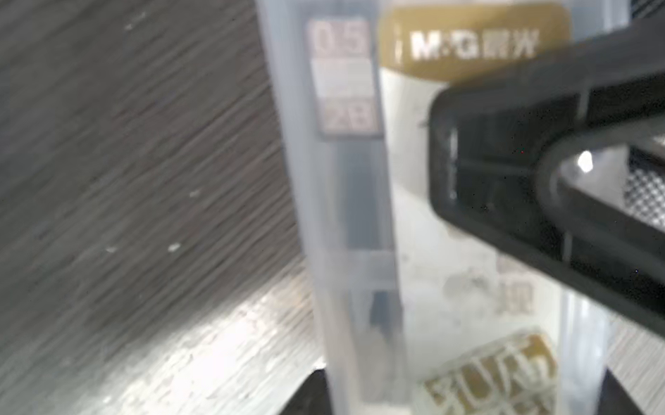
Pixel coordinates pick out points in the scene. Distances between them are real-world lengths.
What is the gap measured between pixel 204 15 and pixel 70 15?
0.022 metres

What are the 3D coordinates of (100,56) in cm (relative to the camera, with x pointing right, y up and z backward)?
(-4.2, 2.7, -9.9)

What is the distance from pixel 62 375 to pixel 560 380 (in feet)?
0.321

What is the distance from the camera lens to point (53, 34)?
3.78 inches

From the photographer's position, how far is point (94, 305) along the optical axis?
0.114m

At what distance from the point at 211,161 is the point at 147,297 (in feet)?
0.099

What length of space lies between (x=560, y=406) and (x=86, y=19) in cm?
10.4

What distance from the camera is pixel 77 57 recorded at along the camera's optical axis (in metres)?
0.098

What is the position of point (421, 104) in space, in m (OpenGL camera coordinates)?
(0.013, 0.013, -0.063)

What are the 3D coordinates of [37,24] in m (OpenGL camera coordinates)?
(-0.050, 0.031, -0.095)

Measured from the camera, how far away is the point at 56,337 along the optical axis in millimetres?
114

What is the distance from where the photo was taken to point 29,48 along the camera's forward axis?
0.314ft

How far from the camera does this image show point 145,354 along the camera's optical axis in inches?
4.75

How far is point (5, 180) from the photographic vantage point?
102 millimetres

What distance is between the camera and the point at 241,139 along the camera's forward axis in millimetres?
111

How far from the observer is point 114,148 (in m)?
0.105
